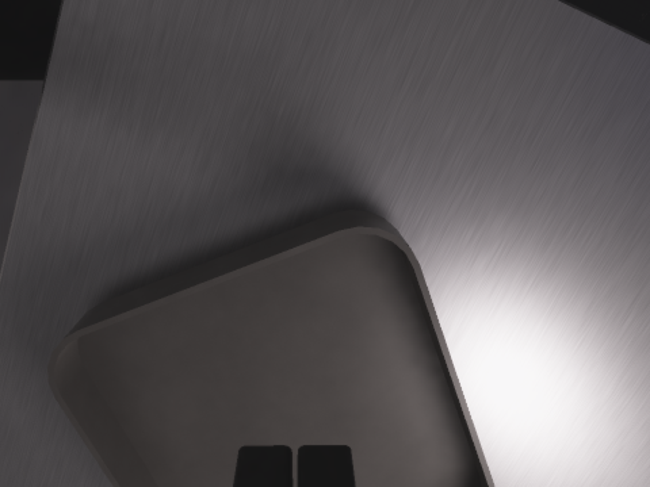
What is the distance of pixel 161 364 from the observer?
0.314 meters

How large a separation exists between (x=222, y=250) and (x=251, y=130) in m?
0.075

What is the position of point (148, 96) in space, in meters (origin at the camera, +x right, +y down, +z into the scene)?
(-0.097, -0.081, 0.265)

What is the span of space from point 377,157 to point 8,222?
950mm

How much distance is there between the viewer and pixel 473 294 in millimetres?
318

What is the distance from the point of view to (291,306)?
1.010 feet

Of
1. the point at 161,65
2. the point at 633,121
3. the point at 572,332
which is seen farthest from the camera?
the point at 572,332

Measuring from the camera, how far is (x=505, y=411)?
0.348 m

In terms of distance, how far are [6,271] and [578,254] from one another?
0.354 metres

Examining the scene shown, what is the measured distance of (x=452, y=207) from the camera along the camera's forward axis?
0.298 meters

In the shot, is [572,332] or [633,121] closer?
[633,121]

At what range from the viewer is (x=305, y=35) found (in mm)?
262

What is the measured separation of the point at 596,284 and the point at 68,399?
0.334 m

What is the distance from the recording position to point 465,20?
0.266m

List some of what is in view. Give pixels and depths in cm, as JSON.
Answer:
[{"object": "tray", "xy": [274, 365], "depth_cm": 32.0}]

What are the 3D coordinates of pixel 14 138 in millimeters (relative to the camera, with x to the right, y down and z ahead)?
(-564, -191, 864)

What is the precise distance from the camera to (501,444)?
35.7 centimetres

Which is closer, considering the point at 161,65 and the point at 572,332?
the point at 161,65
